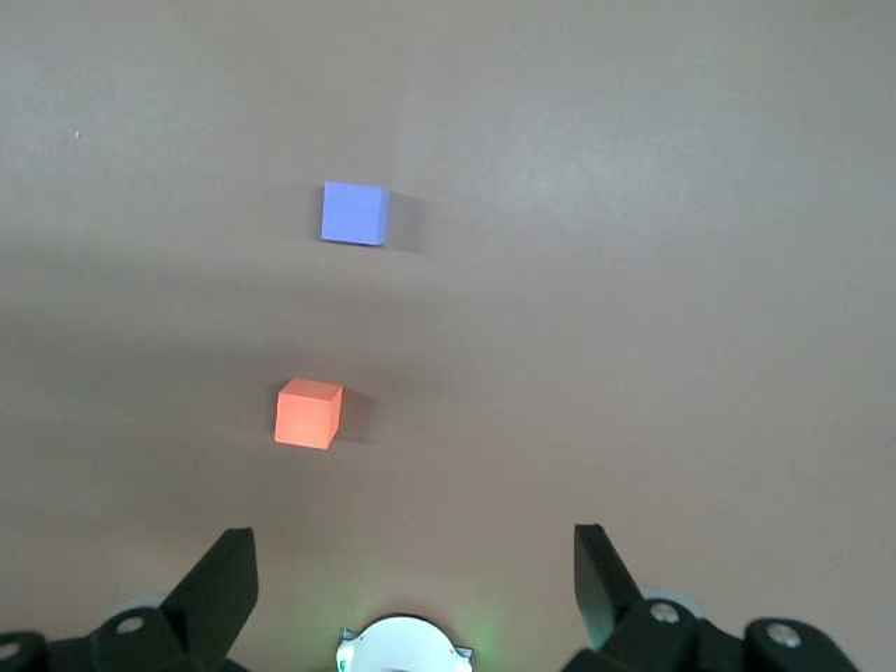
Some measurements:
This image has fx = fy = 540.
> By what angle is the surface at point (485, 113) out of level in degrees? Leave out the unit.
0
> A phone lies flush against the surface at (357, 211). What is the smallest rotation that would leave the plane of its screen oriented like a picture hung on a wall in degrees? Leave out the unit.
88
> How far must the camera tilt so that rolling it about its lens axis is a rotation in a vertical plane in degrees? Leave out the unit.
76
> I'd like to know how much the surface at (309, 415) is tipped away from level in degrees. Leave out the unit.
4
